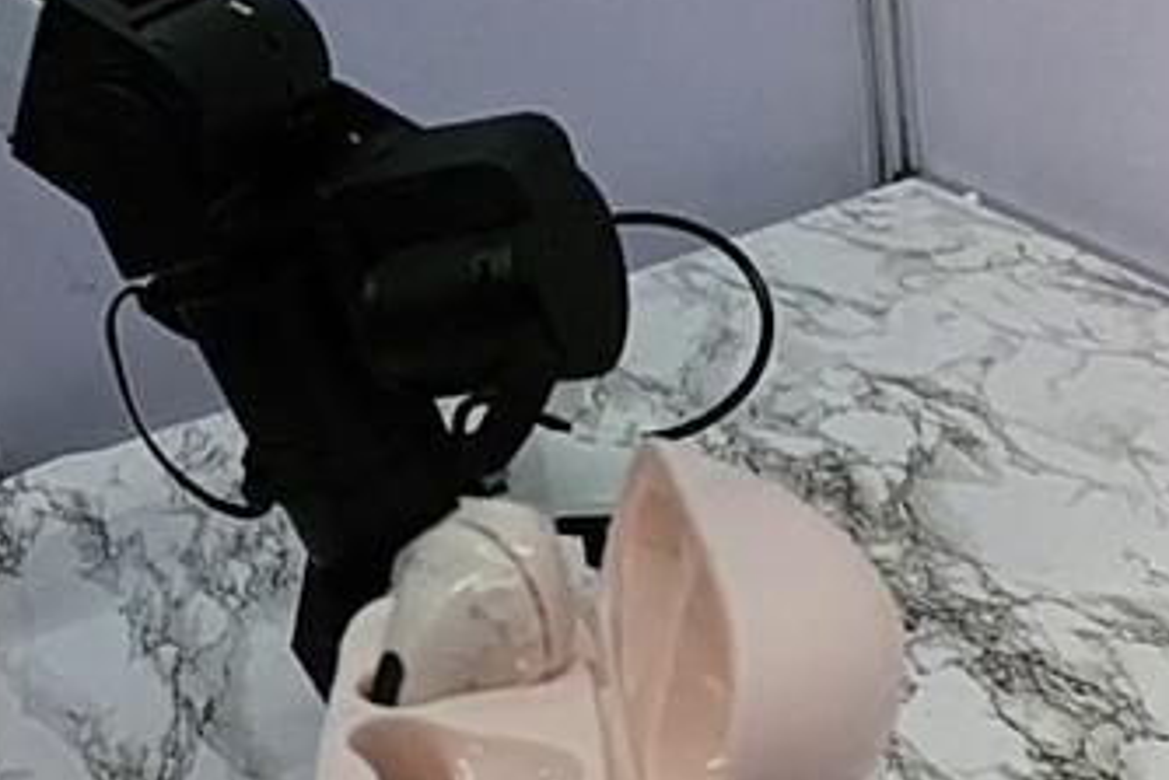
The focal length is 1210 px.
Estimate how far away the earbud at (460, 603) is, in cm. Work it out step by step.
Real size ≈ 1.4 cm
Endpoints: (393, 603), (572, 603)
Apparent size = 572 − 393 = 179 px
Depth = focal length × real size / apparent size = 1210 × 1.4 / 179 = 9.5 cm
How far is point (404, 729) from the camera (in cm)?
8.2
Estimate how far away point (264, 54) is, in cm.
32.2
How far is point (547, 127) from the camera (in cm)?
31.4
